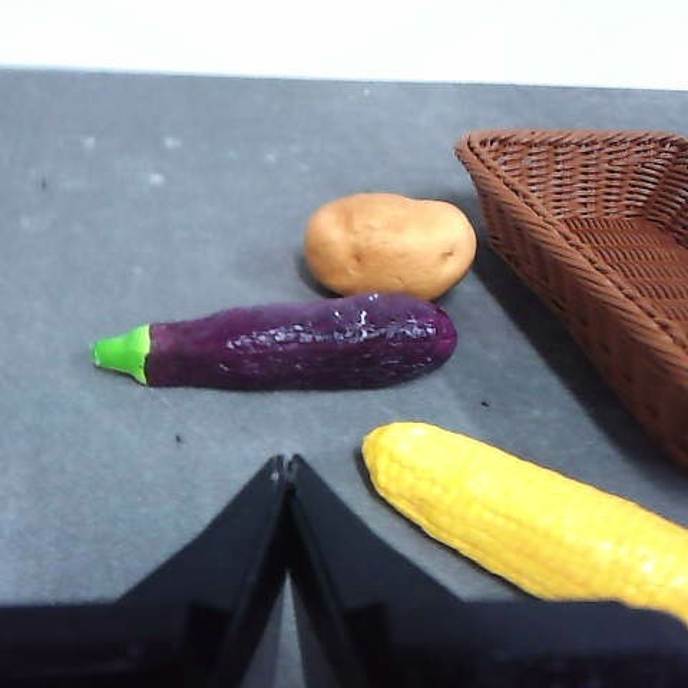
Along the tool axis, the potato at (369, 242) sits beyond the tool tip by 8.8 inches.
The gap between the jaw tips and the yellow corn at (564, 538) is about 4.9 inches.
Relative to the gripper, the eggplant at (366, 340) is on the right.
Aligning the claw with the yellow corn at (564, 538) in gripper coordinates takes 3.5 inches to the right and 2.4 inches down.
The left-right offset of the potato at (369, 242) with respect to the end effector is 1.7 inches to the right.
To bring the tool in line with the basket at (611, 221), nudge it right.
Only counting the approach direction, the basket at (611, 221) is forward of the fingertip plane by 14.1 inches.
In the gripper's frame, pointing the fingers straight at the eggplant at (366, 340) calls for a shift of 1.4 inches to the right and 1.2 inches down.
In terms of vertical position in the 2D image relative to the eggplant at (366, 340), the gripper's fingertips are further down.
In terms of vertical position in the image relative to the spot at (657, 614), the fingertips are further up.
